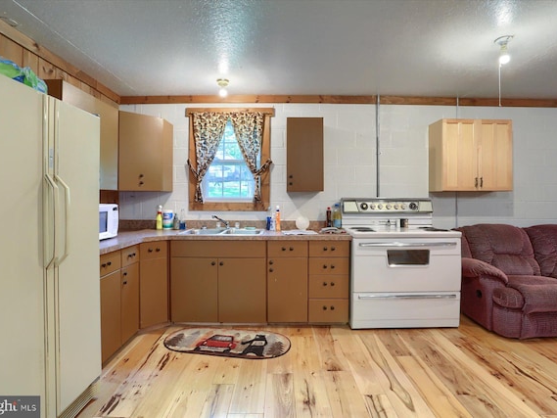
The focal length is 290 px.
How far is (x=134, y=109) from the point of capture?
339cm

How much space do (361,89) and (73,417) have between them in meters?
3.51

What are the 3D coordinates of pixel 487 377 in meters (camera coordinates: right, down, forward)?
(1.42, 1.15, 1.94)

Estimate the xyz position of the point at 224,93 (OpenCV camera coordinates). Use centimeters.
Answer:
(-53, -115, 291)

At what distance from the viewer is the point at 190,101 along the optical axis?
3.34 metres

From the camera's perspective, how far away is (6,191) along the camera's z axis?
48.1 inches

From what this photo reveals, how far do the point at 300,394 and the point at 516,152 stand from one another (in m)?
3.60

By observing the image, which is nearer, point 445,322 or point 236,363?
point 236,363

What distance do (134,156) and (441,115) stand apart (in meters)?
3.43

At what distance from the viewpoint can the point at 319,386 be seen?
1.88 m

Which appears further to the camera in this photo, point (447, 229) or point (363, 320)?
point (447, 229)

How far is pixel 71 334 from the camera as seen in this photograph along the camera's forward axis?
159 cm

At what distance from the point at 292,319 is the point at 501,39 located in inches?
111

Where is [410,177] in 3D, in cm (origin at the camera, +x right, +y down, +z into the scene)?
(155, -37, 336)

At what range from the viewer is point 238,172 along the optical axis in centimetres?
340

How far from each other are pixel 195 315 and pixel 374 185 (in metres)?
2.37

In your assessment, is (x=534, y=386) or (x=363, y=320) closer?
(x=534, y=386)

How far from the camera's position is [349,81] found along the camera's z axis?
291 centimetres

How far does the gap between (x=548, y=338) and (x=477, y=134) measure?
6.62 feet

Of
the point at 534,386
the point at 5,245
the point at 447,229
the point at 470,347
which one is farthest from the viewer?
the point at 447,229

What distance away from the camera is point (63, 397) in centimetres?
152

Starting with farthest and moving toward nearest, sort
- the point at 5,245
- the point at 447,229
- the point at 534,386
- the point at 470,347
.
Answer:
1. the point at 447,229
2. the point at 470,347
3. the point at 534,386
4. the point at 5,245

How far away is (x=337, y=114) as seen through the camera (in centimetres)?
333
